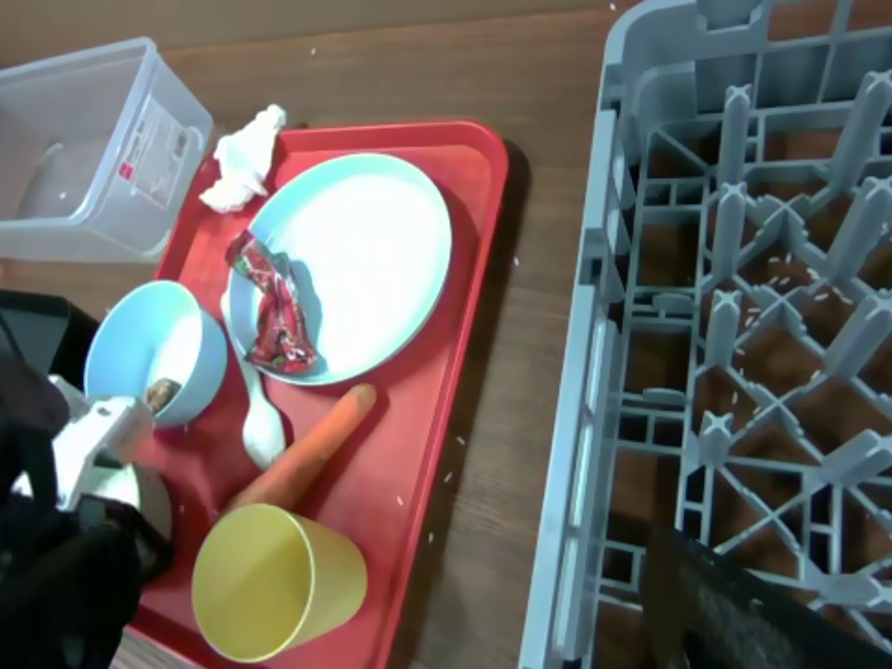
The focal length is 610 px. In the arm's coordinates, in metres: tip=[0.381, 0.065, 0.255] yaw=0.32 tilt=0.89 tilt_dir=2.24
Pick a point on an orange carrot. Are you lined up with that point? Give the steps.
Orange carrot: at (281, 485)
Going straight down, the gripper lands at: (551, 571)
Offset right in the image ≈ -0.179 m
Offset up in the image ≈ 0.053 m
Image right, in the arm's axes = (cos(yaw), sin(yaw)) = (cos(0.32), sin(0.32)) = (0.949, 0.315)
Image up, in the arm's axes = (-sin(yaw), cos(yaw)) = (-0.315, 0.949)
Move = offset right × image right + offset up × image up = -0.179 × (0.949, 0.315) + 0.053 × (-0.315, 0.949) = (-0.187, -0.006) m
New position = tip + move = (0.381, 0.065) + (-0.187, -0.006) = (0.194, 0.059) m
Length of the move = √((-0.187)² + (-0.006)²) = 0.187 m
Lined up (within 0.02 m)? 0.187 ≥ 0.02, so no
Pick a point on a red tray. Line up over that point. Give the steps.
Red tray: at (380, 471)
Going straight down, the gripper lands at: (551, 571)
Offset right in the image ≈ -0.118 m
Offset up in the image ≈ 0.062 m
Image right, in the arm's axes = (cos(yaw), sin(yaw)) = (cos(0.32), sin(0.32)) = (0.949, 0.315)
Image up, in the arm's axes = (-sin(yaw), cos(yaw)) = (-0.315, 0.949)
Move = offset right × image right + offset up × image up = -0.118 × (0.949, 0.315) + 0.062 × (-0.315, 0.949) = (-0.132, 0.022) m
New position = tip + move = (0.381, 0.065) + (-0.132, 0.022) = (0.249, 0.087) m
Length of the move = √((-0.132)² + 0.022²) = 0.134 m
Lined up before moving (within 0.02 m)? 0.134 ≥ 0.02, so no
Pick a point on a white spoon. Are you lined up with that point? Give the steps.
White spoon: at (264, 439)
Going straight down, the gripper lands at: (551, 571)
Offset right in the image ≈ -0.205 m
Offset up in the image ≈ 0.089 m
Image right, in the arm's axes = (cos(yaw), sin(yaw)) = (cos(0.32), sin(0.32)) = (0.949, 0.315)
Image up, in the arm's axes = (-sin(yaw), cos(yaw)) = (-0.315, 0.949)
Move = offset right × image right + offset up × image up = -0.205 × (0.949, 0.315) + 0.089 × (-0.315, 0.949) = (-0.223, 0.020) m
New position = tip + move = (0.381, 0.065) + (-0.223, 0.020) = (0.158, 0.085) m
Length of the move = √((-0.223)² + 0.020²) = 0.224 m
Lined up (within 0.02 m)? 0.224 ≥ 0.02, so no
